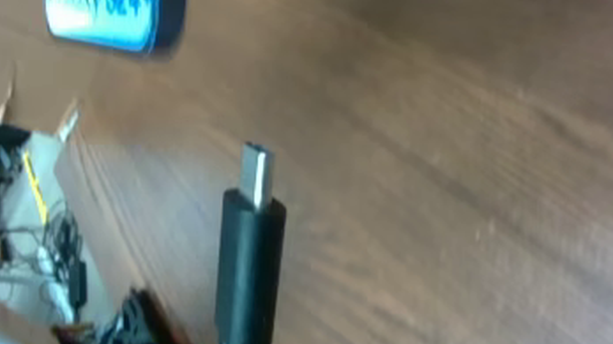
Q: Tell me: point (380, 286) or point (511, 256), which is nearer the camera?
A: point (511, 256)
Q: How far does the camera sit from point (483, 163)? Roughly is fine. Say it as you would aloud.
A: thirty-nine centimetres
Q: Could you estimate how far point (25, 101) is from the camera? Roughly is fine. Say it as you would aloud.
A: eighty-six centimetres
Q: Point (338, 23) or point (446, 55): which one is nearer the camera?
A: point (446, 55)
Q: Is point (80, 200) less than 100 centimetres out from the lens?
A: yes
